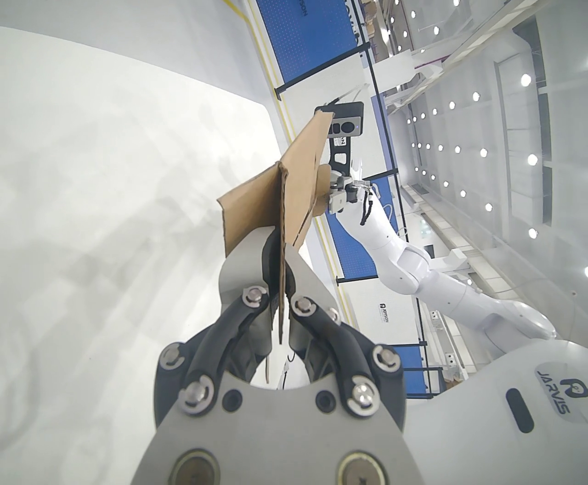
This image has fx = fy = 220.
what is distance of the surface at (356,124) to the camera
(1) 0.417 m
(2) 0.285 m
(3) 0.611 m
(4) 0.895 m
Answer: 2
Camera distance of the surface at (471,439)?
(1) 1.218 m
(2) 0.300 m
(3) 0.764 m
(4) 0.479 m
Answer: 2
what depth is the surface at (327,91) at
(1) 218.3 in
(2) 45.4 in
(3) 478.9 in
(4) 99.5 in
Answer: 4
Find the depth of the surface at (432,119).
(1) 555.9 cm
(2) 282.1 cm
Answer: 1
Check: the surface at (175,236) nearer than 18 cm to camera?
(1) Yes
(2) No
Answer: 2
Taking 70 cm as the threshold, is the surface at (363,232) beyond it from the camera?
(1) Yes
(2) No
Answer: 2
